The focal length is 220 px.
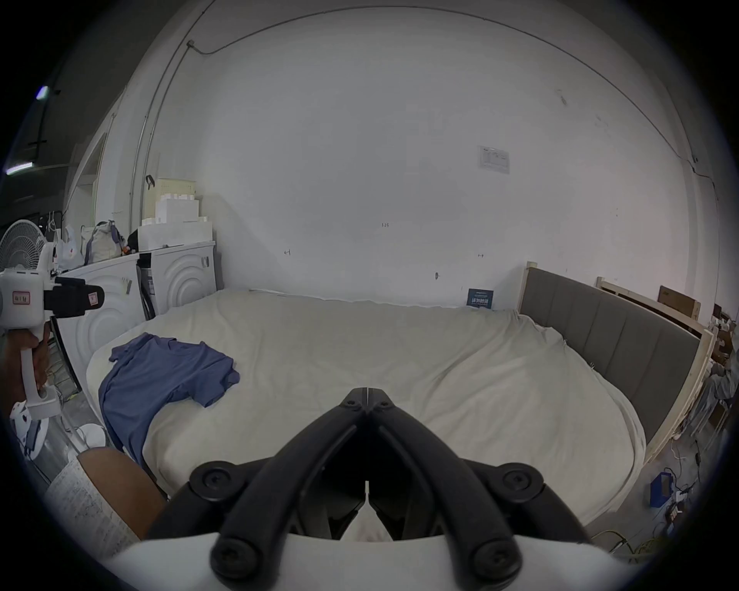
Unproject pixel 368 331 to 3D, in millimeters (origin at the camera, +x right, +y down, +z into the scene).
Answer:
(-4, 143, 873)

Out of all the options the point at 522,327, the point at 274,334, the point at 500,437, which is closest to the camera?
the point at 500,437

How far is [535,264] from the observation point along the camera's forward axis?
3.613ft

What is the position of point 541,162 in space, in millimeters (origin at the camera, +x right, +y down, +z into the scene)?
(1163, -905, 989)

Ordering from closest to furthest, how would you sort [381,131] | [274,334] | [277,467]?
[277,467] < [274,334] < [381,131]

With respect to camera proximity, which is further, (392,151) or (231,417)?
(392,151)

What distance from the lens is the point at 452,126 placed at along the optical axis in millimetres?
1035

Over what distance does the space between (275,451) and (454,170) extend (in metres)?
1.49

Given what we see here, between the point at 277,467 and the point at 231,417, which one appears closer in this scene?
the point at 277,467

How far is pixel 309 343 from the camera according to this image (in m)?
0.73

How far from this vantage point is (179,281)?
3.351 feet

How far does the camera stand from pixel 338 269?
4.478ft

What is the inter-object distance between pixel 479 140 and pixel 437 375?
1380 mm

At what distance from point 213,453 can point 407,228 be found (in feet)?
4.30

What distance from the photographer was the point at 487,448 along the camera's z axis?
0.34m

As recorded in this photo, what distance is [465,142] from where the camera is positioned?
3.456 feet

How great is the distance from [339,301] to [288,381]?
0.73 meters

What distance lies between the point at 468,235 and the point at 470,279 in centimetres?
27.3

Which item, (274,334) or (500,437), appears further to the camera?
(274,334)

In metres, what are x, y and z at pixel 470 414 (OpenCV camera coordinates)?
(0.243, 0.287, 0.438)

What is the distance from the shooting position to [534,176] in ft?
3.38

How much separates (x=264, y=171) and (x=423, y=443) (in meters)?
1.68

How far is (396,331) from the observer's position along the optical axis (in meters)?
0.88
